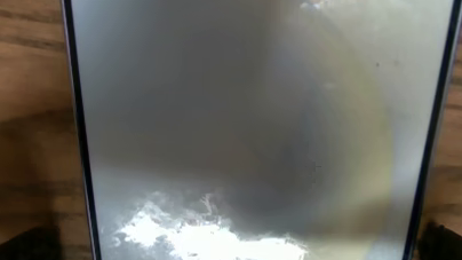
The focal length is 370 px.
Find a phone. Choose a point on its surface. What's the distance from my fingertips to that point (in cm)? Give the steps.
Where the fingertips would meet: pixel (226, 249), depth: about 9.5 cm
Phone: pixel (263, 21), depth: about 7.6 cm
Ahead = object depth - fingertip depth = 7.6 - 9.5 = -1.9 cm
Right of the fingertips: about 0.8 cm
Down from the fingertips: about -5.3 cm
Distance = sqrt(ahead^2 + right^2 + down^2) = sqrt((-1.9)^2 + 0.8^2 + (-5.3)^2) = 5.7 cm
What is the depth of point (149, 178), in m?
0.087
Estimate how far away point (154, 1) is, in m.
0.075
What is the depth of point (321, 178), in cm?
8.7
